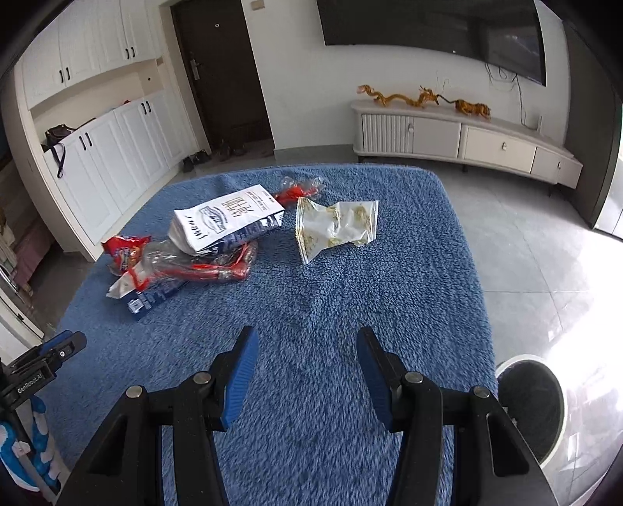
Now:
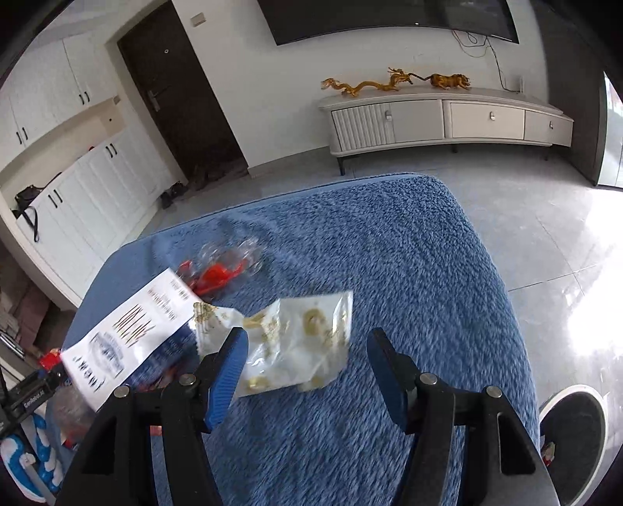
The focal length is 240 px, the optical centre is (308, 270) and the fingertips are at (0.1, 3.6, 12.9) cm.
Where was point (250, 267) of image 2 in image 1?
[315, 194]
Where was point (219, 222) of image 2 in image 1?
[282, 172]
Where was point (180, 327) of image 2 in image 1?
[268, 215]
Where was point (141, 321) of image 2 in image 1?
[244, 205]
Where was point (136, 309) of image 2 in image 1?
[239, 199]
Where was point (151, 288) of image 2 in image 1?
[248, 191]
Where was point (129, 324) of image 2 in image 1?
[234, 205]
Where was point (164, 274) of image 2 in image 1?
[257, 186]
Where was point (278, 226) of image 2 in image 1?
[329, 180]
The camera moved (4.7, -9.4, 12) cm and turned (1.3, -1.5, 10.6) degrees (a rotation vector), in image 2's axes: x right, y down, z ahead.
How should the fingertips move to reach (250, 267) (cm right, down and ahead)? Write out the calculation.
Match in image 1: (315, 194)
Lens distortion: small
Corrected for the turn = (315, 194) rotated by (-1.3, 1.5, -10.6) degrees = (308, 199)
Parallax in y = 199 - 267 = -68 px
Pixels from centre = 199 - 270 = -71 px
Depth = (focal length × move down - pixels from centre × move ahead) / parallax = (240 × (-9.4) - (-71) × 12) / (-68) = (-2256 - (-852)) / (-68) = -1404 / (-68) = 20.6 cm
Right of the camera = (x - centre x) × depth / focal length = (250 - 308) × 20.6 / 240 = -5.0 cm
Down from the camera = (y - centre y) × depth / focal length = (267 - 270) × 20.6 / 240 = -0.3 cm
From the fingertips = (right, down, depth) - fingertips = (-5.0, -0.3, 20.6) - (0.1, 3.6, 12.9) = (-5.1, -3.9, 7.7) cm
Between the fingers? no
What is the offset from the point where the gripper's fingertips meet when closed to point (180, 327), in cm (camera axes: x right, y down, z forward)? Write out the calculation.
Match in image 1: (268, 215)
Lens distortion: too large to triangulate
Estimated depth ≈ 16.0 cm
Right of the camera ≈ -9.7 cm
Down from the camera ≈ 4.3 cm
From the fingertips = (right, down, depth) - fingertips = (-9.7, 4.3, 16.0) - (0.1, 3.6, 12.9) = (-9.8, 0.7, 3.1) cm
Between the fingers? no
